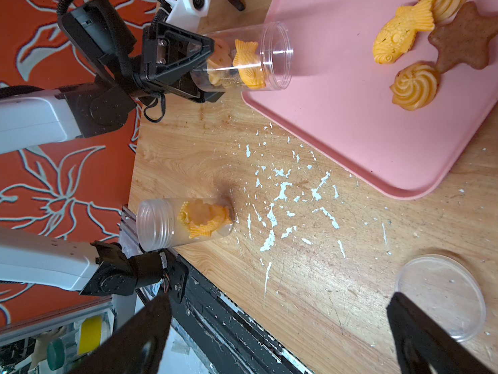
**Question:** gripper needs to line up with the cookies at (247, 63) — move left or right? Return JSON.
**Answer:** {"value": "left"}

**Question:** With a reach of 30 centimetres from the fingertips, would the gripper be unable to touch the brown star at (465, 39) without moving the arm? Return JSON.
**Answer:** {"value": false}

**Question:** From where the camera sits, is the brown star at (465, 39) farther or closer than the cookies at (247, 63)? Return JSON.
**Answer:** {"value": "closer"}

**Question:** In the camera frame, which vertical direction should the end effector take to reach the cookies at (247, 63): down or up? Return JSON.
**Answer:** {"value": "up"}

